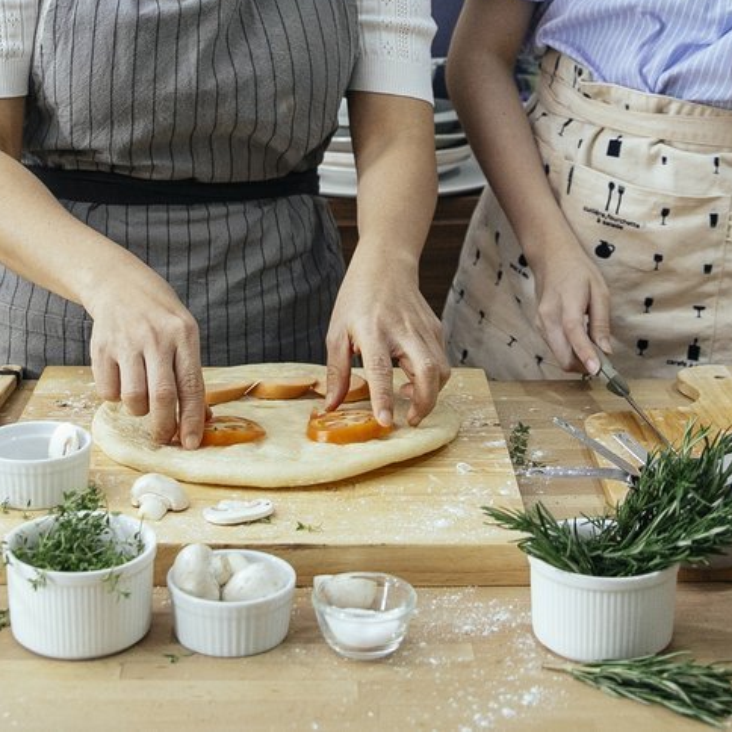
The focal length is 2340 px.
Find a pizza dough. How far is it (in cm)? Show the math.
Pixel: (276, 445)
Opposite edges: (94, 439), (457, 433)
Size in pixels = √((457 − 94)² + (439 − 433)²) = 363 px
True size ≈ 27.3 cm
Depth = focal length × true size / size in pixels = 2340 × 27.3 / 363 = 176.0 cm
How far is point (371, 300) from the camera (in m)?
1.857
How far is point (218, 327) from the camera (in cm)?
206.3
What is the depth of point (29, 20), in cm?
193.6
